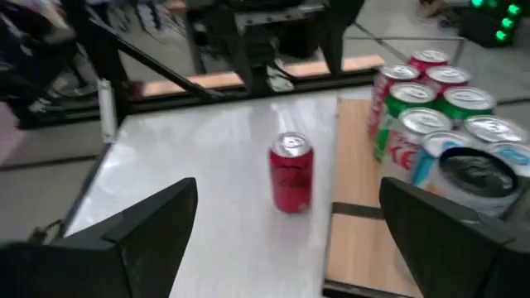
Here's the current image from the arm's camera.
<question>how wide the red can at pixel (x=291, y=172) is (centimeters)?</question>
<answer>My estimate is 6.0 centimeters.</answer>
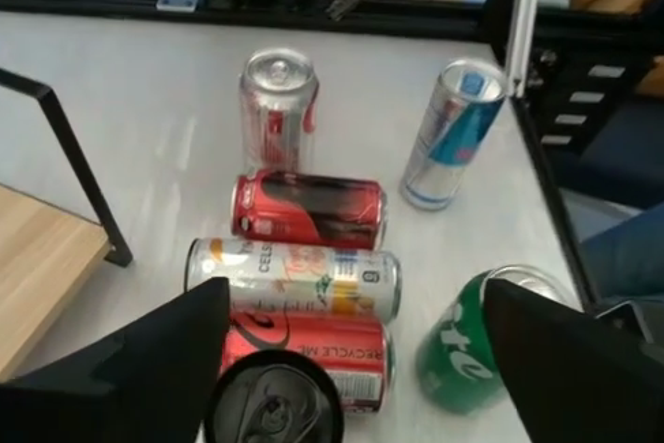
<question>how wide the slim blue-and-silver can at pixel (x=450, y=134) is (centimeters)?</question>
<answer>My estimate is 4.9 centimeters.</answer>
